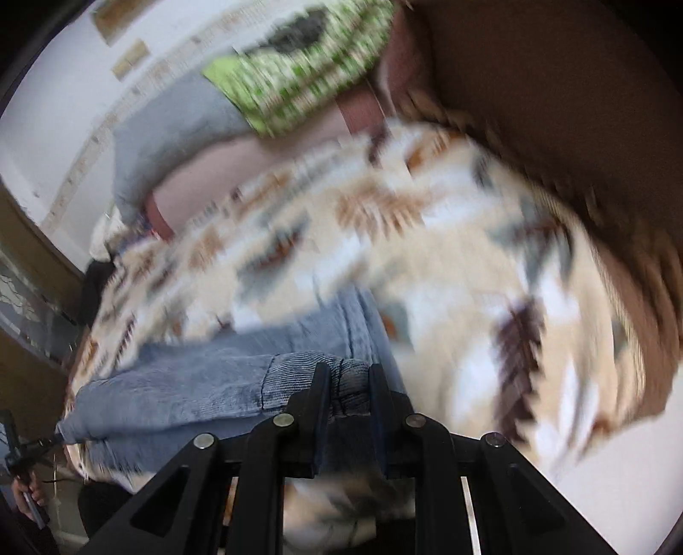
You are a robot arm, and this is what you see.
Could you tell me how far apart the spot at pixel x=156, y=233 and the blanket at x=448, y=239 really are?
Answer: Just about 916 mm.
Need the closer of the pants at x=205, y=393 and the blanket at x=448, y=239 to the camera.
Answer: The pants.
Guess how far the spot at pixel x=539, y=438 is from the lens.
Answer: Maybe 140 mm.
Give the 3D distance separating the spot at pixel x=539, y=438 and the pants at x=205, y=393.
Answer: I'd say 266 mm.
Kindly provide the distance between the spot at pixel x=307, y=197 and the spot at pixel x=389, y=470.
Answer: approx 463 mm
Which is at a greater distance from the camera, the spot at pixel x=389, y=314 or the spot at pixel x=431, y=383?
Answer: The spot at pixel x=389, y=314 is the more distant one.
